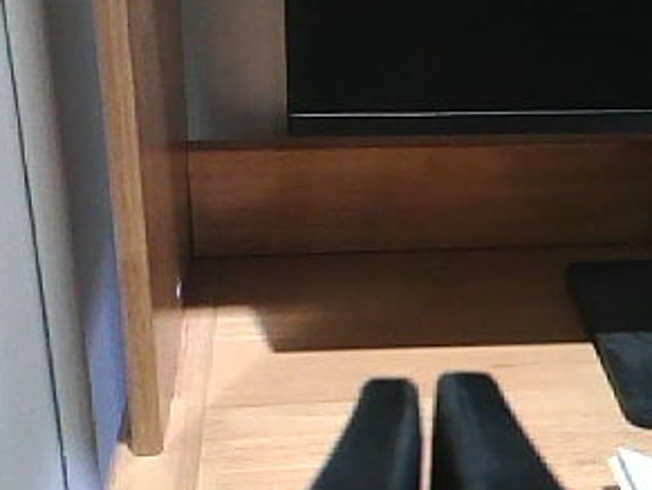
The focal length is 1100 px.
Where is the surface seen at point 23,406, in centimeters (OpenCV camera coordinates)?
(-16.2, 8.6, 62.0)

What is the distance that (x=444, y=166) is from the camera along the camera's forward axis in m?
0.726

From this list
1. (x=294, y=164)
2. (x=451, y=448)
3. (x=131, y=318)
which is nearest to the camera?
(x=451, y=448)

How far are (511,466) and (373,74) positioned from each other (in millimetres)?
471

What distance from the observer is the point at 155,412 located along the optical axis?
56.3 cm

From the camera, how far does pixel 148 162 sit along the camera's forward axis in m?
0.537

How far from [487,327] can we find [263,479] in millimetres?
190

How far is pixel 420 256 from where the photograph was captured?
0.745m

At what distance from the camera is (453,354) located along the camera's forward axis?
2.107 ft

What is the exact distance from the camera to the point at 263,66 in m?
0.750

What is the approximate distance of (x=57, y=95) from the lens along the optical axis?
0.670 metres

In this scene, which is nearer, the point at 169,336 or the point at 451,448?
the point at 451,448

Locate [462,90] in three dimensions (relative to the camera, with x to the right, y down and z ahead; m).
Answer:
(0.070, -0.080, 0.560)

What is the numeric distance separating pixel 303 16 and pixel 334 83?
3.8cm

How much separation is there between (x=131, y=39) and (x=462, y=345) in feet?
0.914

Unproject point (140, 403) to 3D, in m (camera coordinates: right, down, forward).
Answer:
(-0.091, 0.078, 0.560)

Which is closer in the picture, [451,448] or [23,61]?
[451,448]

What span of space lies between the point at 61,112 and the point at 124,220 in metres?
0.192

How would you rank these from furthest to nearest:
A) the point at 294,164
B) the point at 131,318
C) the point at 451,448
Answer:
1. the point at 294,164
2. the point at 131,318
3. the point at 451,448

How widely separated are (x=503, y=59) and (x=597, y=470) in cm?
21.2

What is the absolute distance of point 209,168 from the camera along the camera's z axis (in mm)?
718

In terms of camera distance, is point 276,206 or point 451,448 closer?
point 451,448

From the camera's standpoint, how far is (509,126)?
56.9 cm
